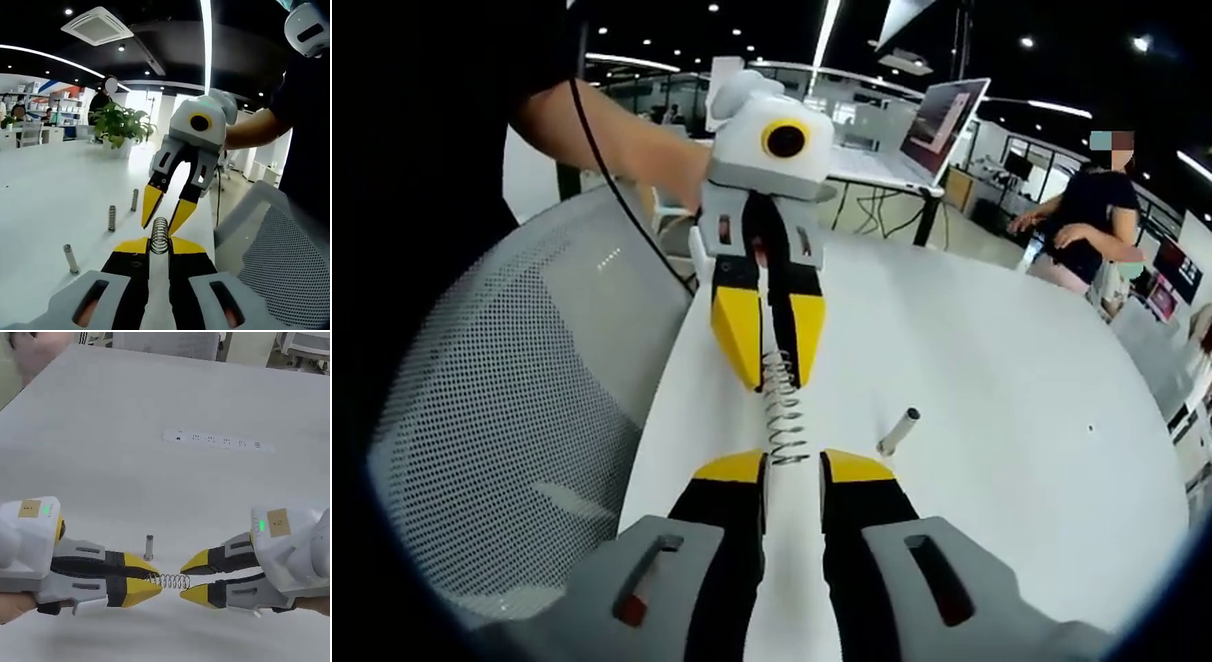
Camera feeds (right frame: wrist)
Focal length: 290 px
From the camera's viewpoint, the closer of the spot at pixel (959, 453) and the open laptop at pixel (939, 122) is the spot at pixel (959, 453).
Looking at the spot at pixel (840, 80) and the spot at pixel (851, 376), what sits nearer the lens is the spot at pixel (851, 376).
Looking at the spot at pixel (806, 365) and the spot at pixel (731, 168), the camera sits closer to the spot at pixel (806, 365).
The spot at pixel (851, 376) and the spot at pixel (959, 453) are 140 mm apart.
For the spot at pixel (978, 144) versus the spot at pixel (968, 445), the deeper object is the spot at pixel (978, 144).
